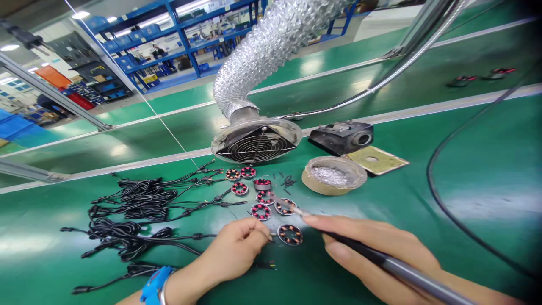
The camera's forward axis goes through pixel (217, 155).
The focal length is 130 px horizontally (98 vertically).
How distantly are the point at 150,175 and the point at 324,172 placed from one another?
46.9 centimetres

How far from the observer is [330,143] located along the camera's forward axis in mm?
338

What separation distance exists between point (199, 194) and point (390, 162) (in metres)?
0.401

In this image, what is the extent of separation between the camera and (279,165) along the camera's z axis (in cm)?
33.0

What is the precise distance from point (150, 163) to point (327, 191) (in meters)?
0.488

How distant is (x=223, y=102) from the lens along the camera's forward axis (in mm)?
342

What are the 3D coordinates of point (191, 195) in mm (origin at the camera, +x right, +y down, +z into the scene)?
(-65, 132, 332)

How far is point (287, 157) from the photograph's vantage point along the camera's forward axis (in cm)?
34.0

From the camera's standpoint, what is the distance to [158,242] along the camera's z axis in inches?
10.29

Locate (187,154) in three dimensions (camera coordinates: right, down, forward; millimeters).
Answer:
(-101, 0, 452)

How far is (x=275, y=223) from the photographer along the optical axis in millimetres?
245

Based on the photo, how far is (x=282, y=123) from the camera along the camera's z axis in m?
0.218

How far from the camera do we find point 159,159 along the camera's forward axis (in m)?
0.465

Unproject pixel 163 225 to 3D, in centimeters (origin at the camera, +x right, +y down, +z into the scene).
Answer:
(-13.1, 22.6, 32.5)

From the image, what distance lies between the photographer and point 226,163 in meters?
0.371
